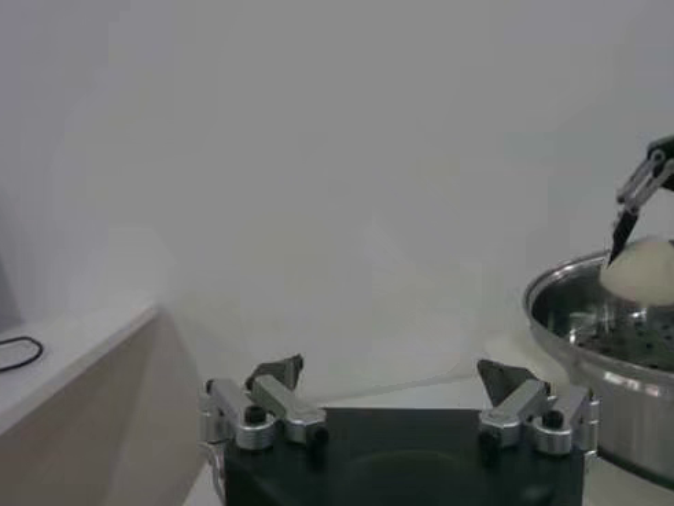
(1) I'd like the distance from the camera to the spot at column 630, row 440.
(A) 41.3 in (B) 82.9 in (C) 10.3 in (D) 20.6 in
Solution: (C)
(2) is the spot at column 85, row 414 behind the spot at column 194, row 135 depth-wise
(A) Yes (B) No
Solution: (A)
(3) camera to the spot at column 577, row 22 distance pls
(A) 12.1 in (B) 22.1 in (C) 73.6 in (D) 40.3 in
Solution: (B)
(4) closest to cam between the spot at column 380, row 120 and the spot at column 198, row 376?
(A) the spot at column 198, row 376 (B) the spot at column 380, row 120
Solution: (B)
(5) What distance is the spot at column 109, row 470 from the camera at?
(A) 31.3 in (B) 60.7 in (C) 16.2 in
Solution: (A)
